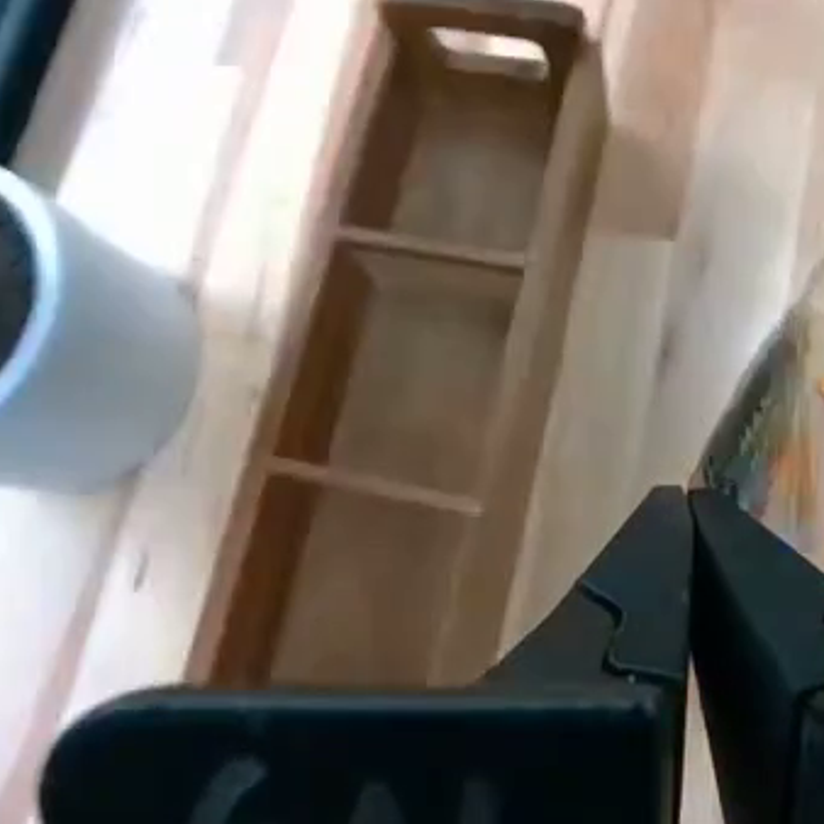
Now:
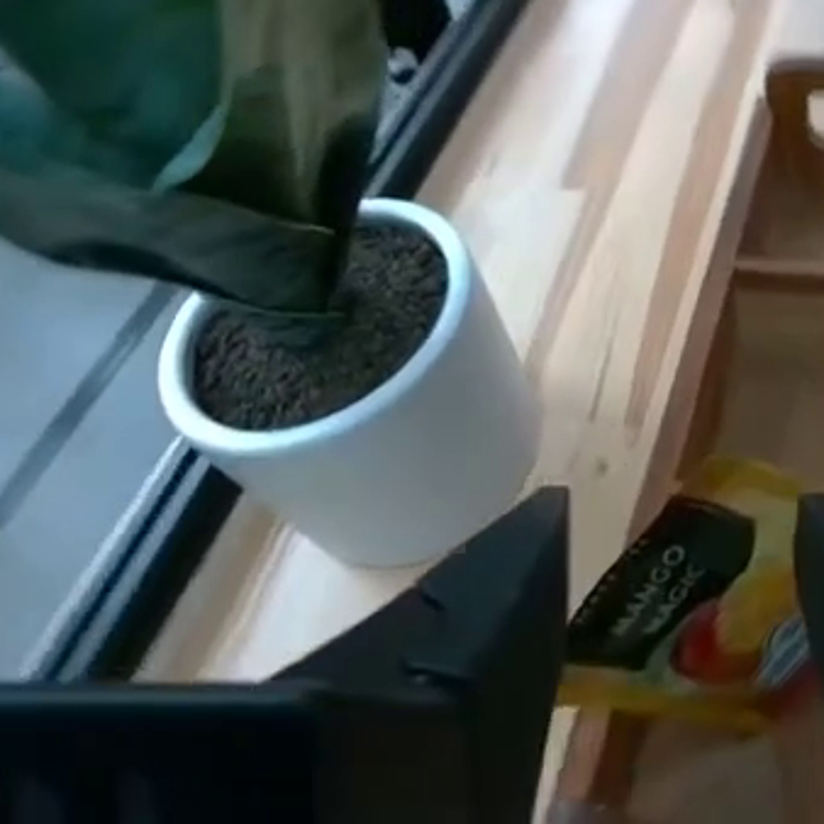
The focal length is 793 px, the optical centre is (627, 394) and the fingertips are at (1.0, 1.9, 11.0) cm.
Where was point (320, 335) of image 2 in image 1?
out of view
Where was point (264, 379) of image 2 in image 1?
out of view
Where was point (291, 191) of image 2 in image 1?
out of view
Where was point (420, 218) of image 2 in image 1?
out of view
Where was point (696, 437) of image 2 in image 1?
[305, 393]
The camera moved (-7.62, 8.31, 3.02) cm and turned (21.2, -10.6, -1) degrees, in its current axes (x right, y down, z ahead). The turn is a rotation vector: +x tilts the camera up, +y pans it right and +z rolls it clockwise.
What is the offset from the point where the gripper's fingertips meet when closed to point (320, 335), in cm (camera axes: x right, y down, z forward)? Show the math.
Same point in image 1: out of view, so can't triangulate
Estimated depth ≈ 22.0 cm
Right of the camera = (x - centre x) · depth / focal length = (320 - 627) · 22.0 / 793 = -8.5 cm
Down from the camera = (y - centre y) · depth / focal length = (335 - 394) · 22.0 / 793 = -1.6 cm
Offset = (right, down, depth) - fingertips = (-8.5, -1.6, 22.0) - (1.0, 1.9, 11.0) = (-9.5, -3.5, 11.0) cm
Is that point where the fingertips would close? no
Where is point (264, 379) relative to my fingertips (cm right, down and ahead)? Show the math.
Same point in image 1: out of view, so can't triangulate
Estimated depth ≈ 21.8 cm
Right of the camera = (x - centre x) · depth / focal length = (264 - 627) · 21.8 / 793 = -10.0 cm
Down from the camera = (y - centre y) · depth / focal length = (379 - 394) · 21.8 / 793 = -0.4 cm
Offset = (right, down, depth) - fingertips = (-10.0, -0.4, 21.8) - (1.0, 1.9, 11.0) = (-11.0, -2.3, 10.8) cm
Is that point where the fingertips would close? no
